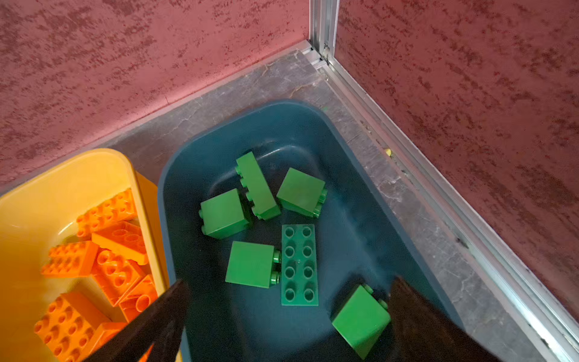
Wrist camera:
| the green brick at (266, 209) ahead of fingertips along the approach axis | 3.8 inches |
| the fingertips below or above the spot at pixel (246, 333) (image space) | above |
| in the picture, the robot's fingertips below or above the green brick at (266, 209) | below |
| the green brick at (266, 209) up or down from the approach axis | down |
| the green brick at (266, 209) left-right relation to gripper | left |
